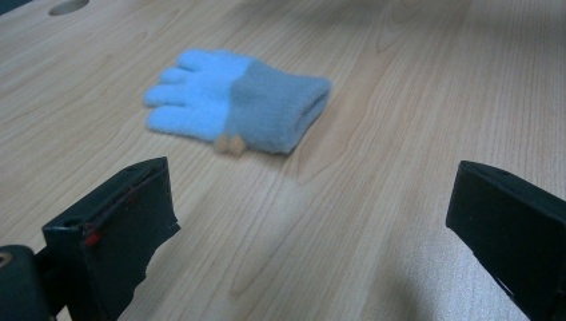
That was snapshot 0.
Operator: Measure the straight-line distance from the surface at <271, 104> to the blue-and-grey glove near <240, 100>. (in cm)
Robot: 2.4 cm
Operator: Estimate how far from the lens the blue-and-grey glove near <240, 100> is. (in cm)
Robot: 17.7 cm
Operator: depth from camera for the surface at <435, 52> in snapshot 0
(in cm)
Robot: 20.3 cm
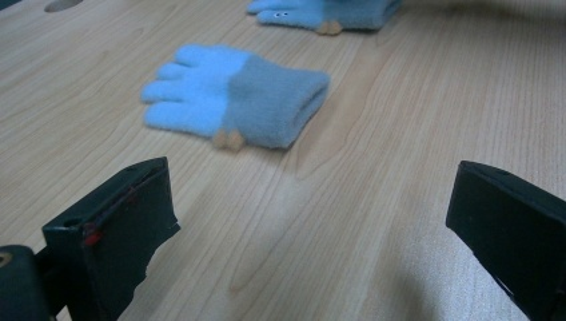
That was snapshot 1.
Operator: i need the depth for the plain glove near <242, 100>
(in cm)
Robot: 17.0 cm
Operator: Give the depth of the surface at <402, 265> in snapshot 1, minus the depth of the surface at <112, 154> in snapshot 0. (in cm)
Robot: -6.5 cm
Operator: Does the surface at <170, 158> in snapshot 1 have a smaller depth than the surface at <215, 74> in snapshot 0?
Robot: yes
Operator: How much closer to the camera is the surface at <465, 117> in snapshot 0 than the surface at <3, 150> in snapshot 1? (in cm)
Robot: 2.9 cm
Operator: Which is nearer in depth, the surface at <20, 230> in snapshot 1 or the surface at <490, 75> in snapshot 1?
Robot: the surface at <20, 230> in snapshot 1
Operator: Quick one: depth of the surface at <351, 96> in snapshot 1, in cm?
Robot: 17.9 cm
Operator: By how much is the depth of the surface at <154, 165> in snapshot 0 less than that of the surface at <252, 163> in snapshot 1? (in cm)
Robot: 7.6 cm
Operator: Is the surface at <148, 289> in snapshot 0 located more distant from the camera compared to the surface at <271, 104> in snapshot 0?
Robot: no
